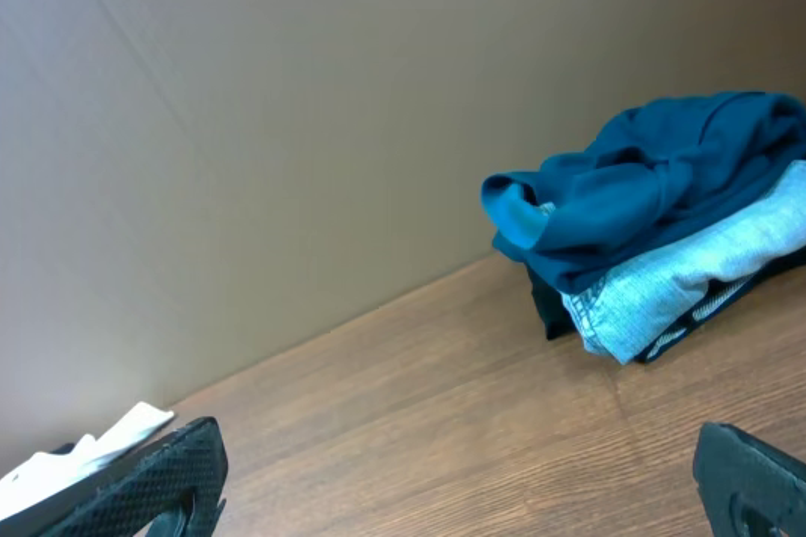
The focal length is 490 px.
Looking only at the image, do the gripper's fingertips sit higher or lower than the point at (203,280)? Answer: lower
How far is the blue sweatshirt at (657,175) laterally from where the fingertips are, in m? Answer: right by 0.139 meters
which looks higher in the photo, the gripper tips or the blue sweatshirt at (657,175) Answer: the blue sweatshirt at (657,175)
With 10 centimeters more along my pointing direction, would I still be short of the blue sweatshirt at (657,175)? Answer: yes
